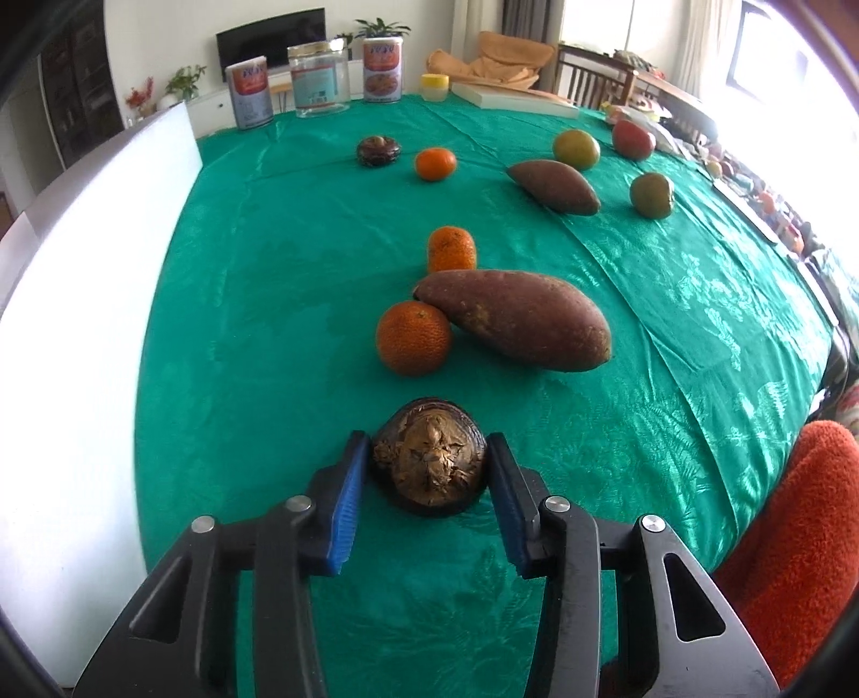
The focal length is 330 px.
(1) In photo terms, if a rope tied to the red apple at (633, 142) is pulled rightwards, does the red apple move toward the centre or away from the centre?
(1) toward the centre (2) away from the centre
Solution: 2
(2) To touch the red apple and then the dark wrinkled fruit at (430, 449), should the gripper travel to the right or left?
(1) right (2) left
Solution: 2
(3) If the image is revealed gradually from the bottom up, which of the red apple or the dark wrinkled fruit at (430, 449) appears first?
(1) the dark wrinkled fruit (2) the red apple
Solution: 1
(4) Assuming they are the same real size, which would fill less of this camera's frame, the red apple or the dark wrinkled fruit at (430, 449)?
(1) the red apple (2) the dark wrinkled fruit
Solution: 1
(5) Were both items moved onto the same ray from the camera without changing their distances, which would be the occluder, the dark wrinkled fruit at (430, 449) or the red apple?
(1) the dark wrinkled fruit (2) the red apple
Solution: 1
